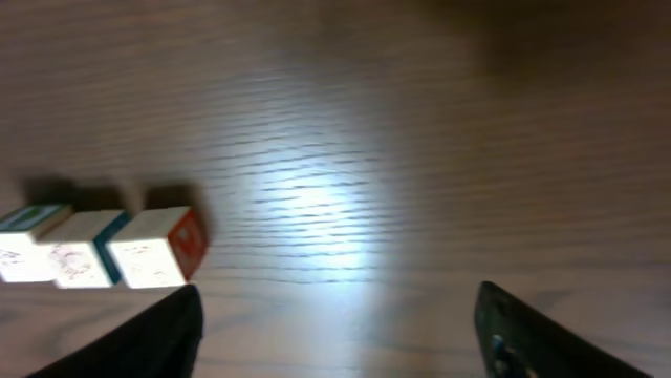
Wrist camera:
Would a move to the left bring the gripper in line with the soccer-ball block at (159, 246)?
yes
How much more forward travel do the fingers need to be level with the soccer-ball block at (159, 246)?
6.1 cm
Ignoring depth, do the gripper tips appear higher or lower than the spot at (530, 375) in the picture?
higher
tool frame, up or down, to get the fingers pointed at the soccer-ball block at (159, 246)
down
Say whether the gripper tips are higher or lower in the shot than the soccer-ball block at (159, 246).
lower
